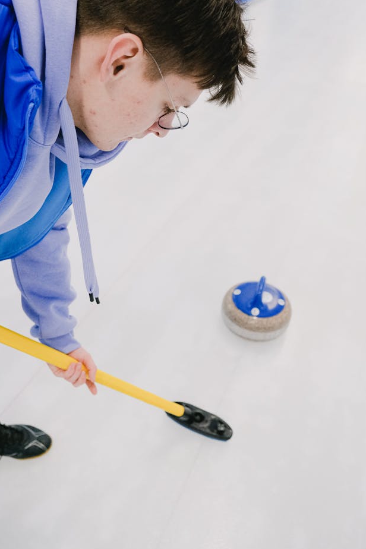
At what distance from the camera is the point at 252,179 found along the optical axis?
2209 mm

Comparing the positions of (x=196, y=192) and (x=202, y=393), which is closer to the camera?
(x=202, y=393)

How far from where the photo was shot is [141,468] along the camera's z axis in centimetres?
110

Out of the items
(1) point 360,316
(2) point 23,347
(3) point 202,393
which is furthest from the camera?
(1) point 360,316

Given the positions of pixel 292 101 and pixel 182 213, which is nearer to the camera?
pixel 182 213

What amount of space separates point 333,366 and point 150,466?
24.9 inches

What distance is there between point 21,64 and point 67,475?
3.03ft

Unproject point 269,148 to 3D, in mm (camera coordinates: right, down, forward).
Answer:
(492, -718, 2491)

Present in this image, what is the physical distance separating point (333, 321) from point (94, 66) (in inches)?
47.4

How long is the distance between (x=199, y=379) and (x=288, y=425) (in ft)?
0.91

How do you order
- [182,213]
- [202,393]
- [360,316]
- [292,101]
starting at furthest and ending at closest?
[292,101] > [182,213] > [360,316] > [202,393]

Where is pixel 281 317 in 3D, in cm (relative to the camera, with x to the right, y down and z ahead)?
(31, 13, 137)

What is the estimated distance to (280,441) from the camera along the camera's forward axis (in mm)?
1179

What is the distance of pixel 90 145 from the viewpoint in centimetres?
71

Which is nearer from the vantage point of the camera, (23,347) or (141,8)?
(141,8)

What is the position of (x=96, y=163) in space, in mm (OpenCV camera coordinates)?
(-145, -187, 749)

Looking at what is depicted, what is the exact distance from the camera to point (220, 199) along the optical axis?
2.03m

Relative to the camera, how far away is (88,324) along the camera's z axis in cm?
143

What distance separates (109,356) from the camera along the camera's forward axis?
4.41 feet

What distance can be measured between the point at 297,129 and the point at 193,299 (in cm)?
168

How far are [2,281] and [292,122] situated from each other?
2.08m

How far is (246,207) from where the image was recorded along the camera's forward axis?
2000 mm

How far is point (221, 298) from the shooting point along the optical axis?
61.3 inches
